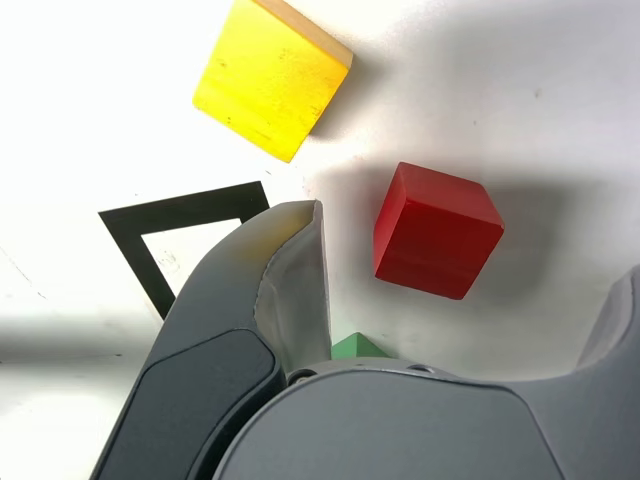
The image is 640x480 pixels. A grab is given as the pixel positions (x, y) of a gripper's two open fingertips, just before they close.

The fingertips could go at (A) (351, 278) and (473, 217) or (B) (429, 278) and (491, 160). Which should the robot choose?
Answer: B

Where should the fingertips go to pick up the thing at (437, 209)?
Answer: [[365, 259], [412, 141]]

